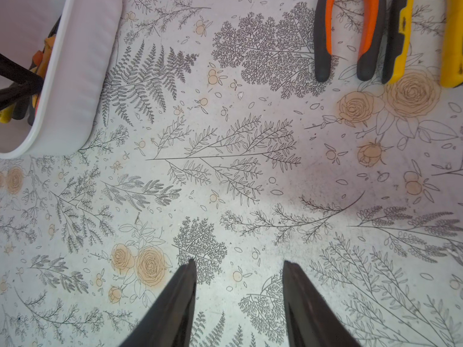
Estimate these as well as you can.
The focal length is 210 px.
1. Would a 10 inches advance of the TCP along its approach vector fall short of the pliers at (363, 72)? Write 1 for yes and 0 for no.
0
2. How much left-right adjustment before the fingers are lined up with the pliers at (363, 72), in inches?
4.1 inches right
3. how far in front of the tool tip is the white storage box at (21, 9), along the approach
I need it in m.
0.269 metres
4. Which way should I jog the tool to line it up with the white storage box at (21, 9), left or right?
Left
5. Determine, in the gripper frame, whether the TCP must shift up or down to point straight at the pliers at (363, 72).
Up
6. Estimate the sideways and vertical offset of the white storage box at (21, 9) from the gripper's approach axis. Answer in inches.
11.6 inches left; 5.4 inches up
